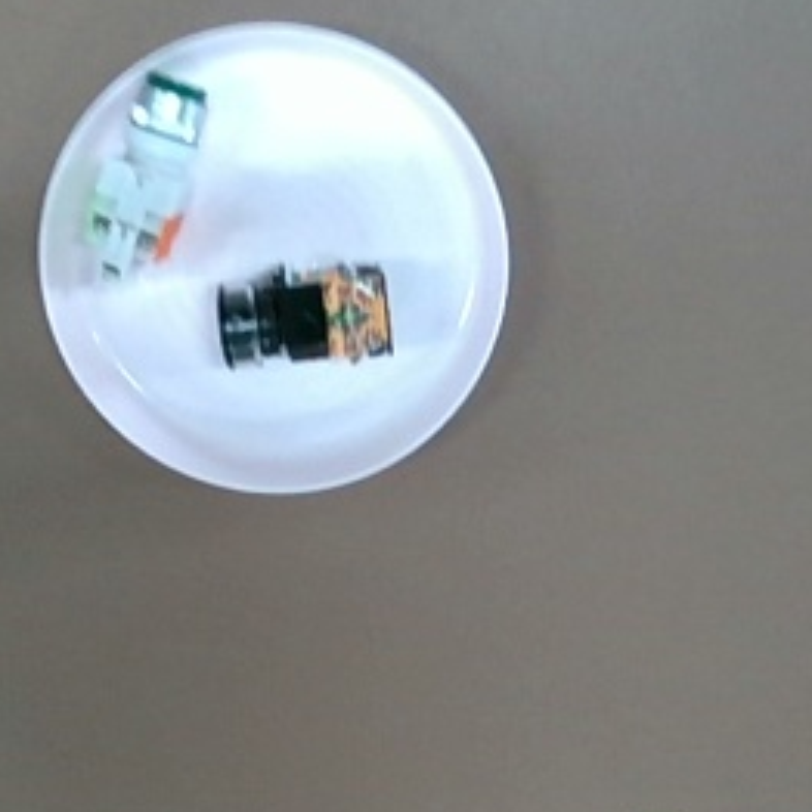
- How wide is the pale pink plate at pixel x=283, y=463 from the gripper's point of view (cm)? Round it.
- 18 centimetres.
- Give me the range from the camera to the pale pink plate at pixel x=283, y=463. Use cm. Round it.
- 50 centimetres.
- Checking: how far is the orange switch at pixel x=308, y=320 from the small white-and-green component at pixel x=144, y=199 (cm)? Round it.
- 8 centimetres.
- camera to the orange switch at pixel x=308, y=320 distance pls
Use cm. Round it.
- 47 centimetres.
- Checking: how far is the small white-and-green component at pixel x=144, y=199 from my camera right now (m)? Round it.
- 0.45 metres.
